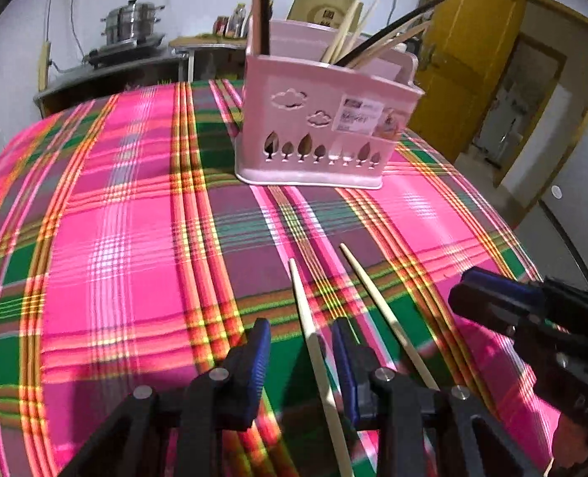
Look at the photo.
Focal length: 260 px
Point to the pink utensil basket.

(324, 139)

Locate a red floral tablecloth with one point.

I can't tell, because I don't see any red floral tablecloth.

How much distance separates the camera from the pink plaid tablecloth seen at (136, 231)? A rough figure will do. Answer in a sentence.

It's roughly 16 centimetres from the lens.

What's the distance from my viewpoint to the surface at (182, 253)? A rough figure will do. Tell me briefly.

Estimated at 16 centimetres.

